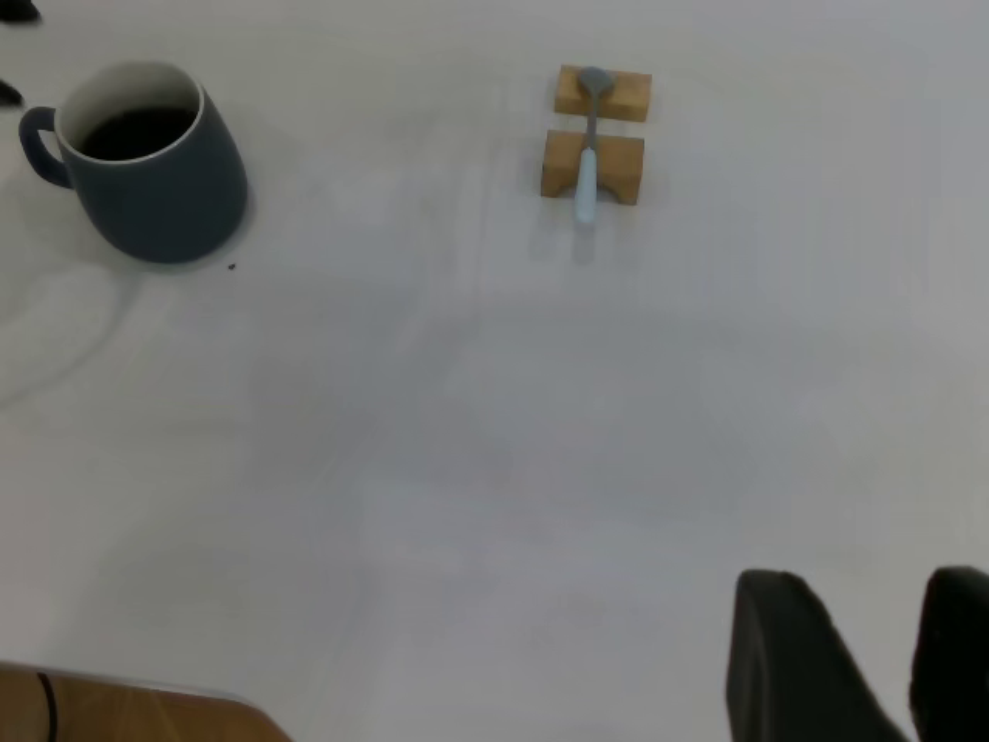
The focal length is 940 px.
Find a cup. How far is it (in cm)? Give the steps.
Pixel: (155, 186)
Opposite edges: (80, 203), (224, 124)
Size in pixels = sqrt((224 - 80)^2 + (203 - 124)^2) = 164 px
Real size ≈ 8.9 cm
Distance from the camera = focal length * real size / size in pixels = 940 * 8.9 / 164 = 51.0 cm
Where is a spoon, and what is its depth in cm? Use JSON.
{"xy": [586, 186], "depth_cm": 54.8}
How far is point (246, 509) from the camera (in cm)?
48.3
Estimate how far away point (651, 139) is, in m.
0.609
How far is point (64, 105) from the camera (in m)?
0.507
